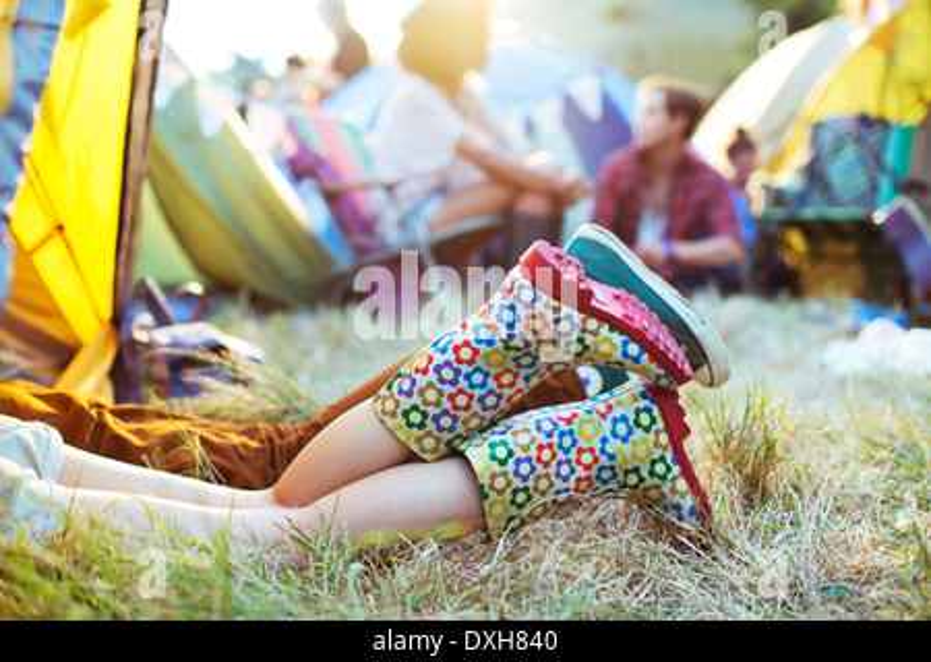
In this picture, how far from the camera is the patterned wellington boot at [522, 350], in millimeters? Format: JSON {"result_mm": 1057}
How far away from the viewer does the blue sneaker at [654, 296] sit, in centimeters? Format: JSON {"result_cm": 112.0}
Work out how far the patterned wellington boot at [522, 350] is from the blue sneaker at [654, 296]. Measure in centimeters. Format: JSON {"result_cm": 17.1}
